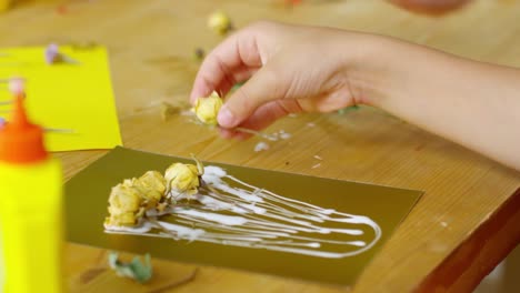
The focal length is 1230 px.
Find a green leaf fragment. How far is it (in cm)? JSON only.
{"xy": [131, 268], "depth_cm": 69.3}
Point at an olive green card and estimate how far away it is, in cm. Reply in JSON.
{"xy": [246, 218], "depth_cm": 76.1}
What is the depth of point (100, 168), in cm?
81.9
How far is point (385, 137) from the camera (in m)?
0.88
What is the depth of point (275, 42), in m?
0.87
